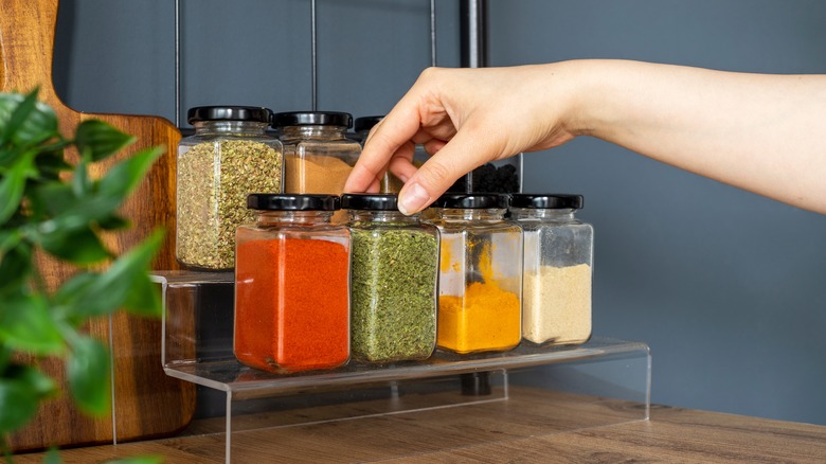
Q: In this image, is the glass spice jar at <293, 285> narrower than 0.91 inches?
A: no
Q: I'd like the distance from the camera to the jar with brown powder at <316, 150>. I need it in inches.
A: 30.4
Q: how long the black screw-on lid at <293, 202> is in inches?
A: 1.8
